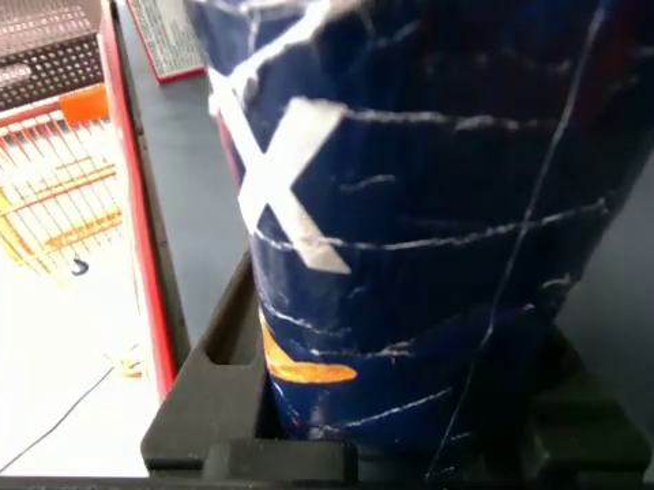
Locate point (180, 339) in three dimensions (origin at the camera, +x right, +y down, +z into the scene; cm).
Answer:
(-6.5, 4.2, 19.8)

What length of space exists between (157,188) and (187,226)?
43mm

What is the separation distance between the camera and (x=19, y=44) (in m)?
0.606

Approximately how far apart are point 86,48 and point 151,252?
54.3 centimetres

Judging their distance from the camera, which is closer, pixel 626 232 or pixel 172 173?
pixel 626 232

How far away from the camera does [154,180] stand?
0.274 m

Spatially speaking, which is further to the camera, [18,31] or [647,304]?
[18,31]

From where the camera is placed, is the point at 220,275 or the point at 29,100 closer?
the point at 220,275

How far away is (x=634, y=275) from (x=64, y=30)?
731mm

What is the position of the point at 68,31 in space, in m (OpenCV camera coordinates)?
(-0.357, -0.295, 0.620)

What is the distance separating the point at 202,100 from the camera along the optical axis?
13.59 inches

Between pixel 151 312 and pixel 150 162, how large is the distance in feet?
0.410

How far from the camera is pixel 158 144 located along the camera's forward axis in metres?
0.302

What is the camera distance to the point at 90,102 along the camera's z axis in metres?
0.663

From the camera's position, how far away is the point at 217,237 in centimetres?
23.9

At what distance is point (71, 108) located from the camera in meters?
0.653

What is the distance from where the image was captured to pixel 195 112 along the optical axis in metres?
0.334

